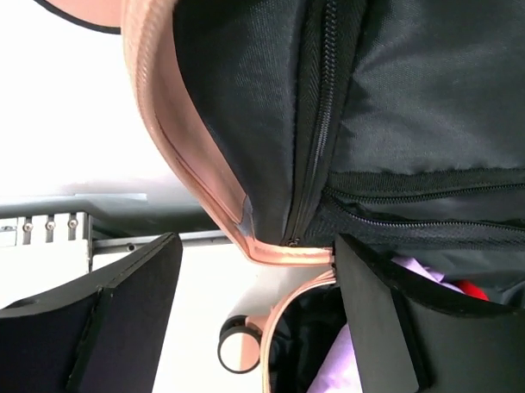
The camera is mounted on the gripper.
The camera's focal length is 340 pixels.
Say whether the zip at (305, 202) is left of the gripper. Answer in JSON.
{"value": false}
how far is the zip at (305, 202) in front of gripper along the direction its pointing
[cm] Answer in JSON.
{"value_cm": 3.9}
